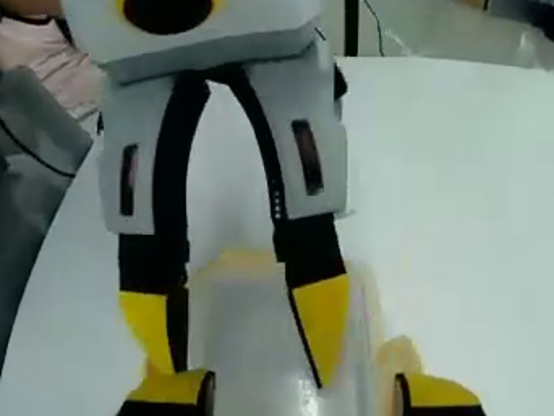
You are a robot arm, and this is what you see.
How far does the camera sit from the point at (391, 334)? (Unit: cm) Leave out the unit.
22.2
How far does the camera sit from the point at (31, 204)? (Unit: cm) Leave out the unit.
32.8
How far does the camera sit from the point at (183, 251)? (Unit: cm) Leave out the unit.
13.9
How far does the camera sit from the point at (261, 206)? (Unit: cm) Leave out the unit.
31.8
